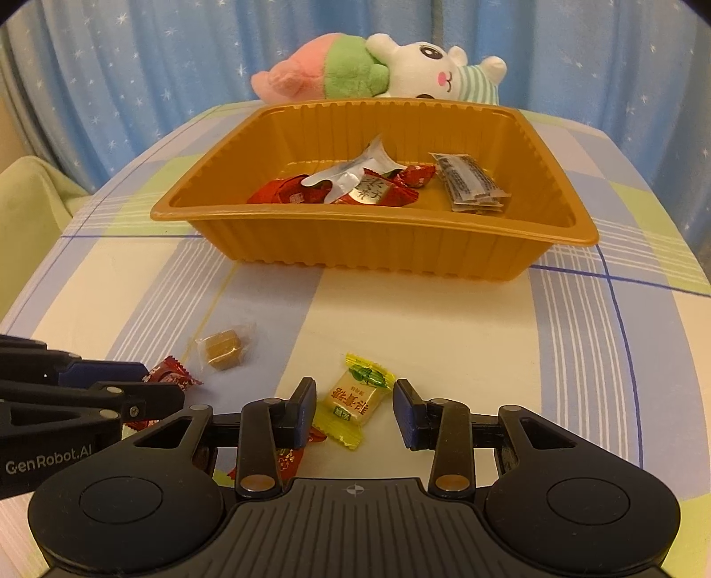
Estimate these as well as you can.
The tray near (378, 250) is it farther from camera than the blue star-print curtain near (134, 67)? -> no
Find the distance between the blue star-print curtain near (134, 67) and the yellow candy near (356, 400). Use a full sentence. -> Between the blue star-print curtain near (134, 67) and the yellow candy near (356, 400), the distance is 94.9 cm.
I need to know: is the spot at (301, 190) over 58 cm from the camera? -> no
